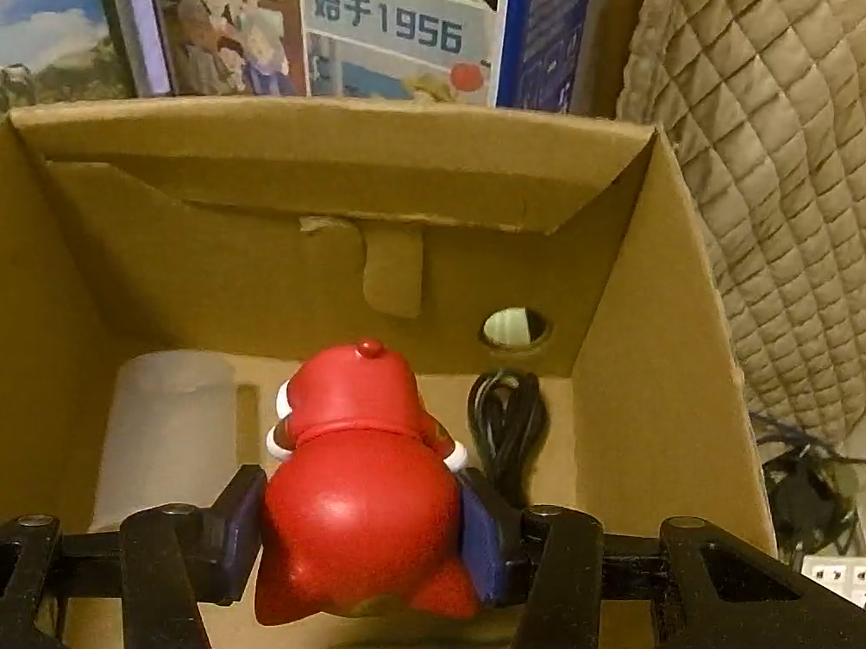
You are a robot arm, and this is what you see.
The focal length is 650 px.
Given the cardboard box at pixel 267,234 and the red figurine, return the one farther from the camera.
the cardboard box

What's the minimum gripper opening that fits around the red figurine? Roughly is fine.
approx. 37 mm

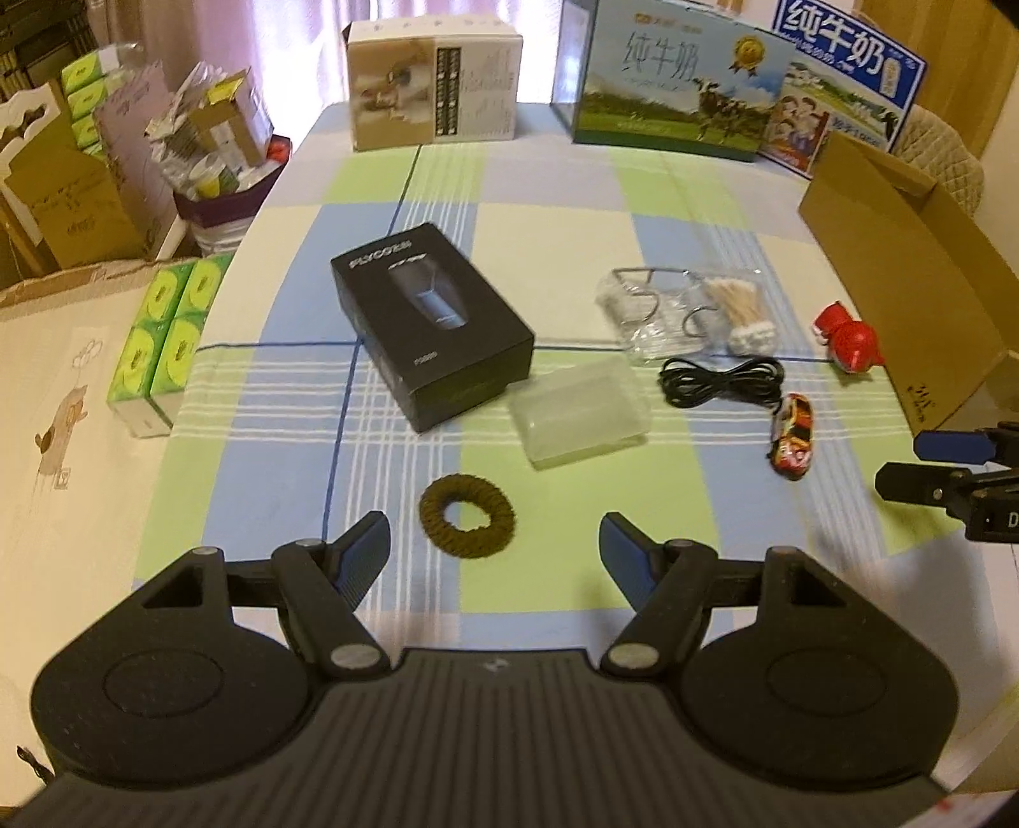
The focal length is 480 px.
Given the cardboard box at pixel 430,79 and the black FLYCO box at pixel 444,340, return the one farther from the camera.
the cardboard box

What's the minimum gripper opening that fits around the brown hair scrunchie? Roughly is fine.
approx. 46 mm

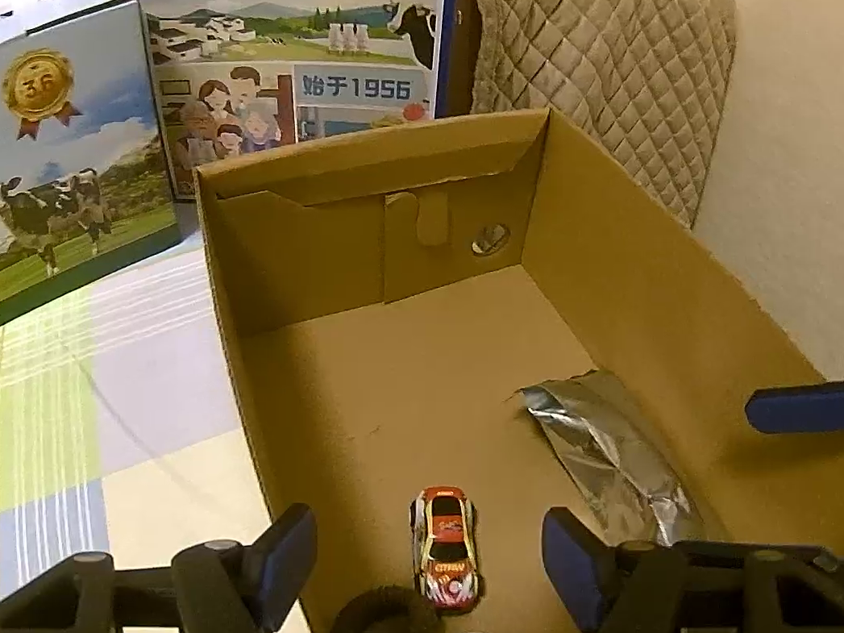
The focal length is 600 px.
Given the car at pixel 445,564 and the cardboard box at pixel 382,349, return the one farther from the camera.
the cardboard box

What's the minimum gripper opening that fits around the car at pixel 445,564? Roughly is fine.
approx. 29 mm

